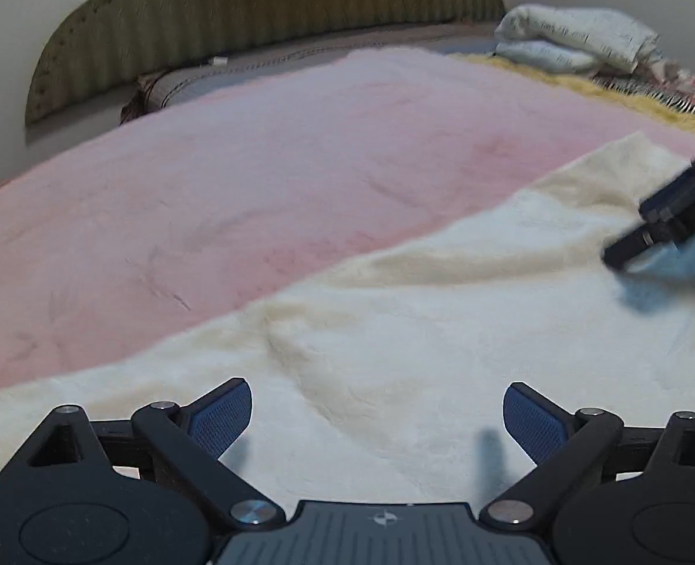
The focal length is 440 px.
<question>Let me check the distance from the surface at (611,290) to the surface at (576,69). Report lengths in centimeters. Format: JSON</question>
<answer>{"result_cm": 78.4}</answer>
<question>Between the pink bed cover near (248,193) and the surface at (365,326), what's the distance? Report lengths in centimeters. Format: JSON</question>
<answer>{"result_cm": 17.3}</answer>
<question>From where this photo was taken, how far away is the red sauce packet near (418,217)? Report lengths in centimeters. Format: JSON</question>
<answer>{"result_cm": null}</answer>
